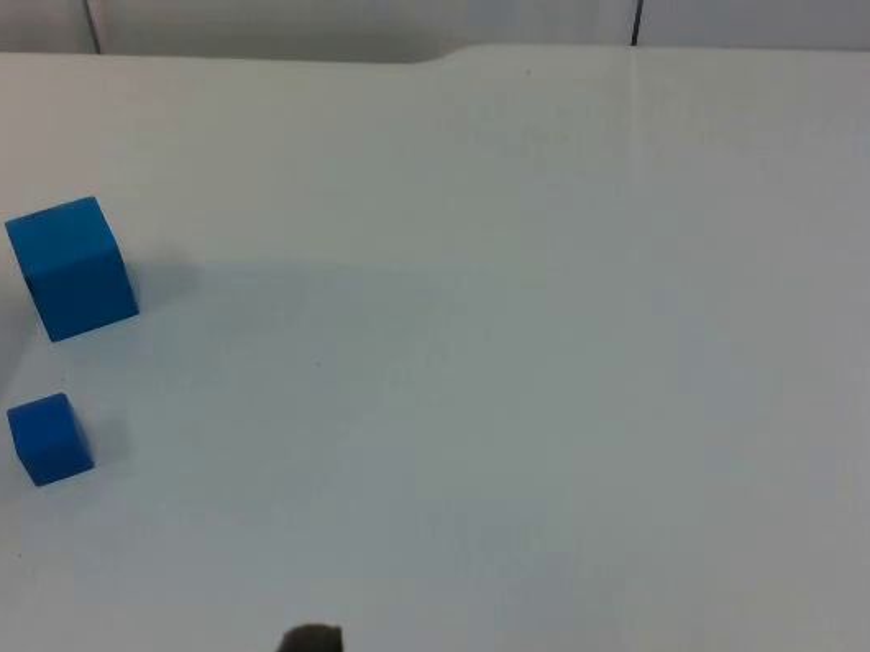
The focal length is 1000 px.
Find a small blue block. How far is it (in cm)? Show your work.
Position in the image: (51, 447)
Endpoints: (36, 401), (62, 478)
Apparent span = sqrt((62 - 36)^2 + (478 - 401)^2) = 81 px
Real span: about 3.8 cm
Distance from the camera = focal length * real span / apparent span = 1000 * 3.8 / 81 = 46.9 cm
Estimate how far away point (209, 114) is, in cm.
67.8
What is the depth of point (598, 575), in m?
0.439
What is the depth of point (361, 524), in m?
0.461
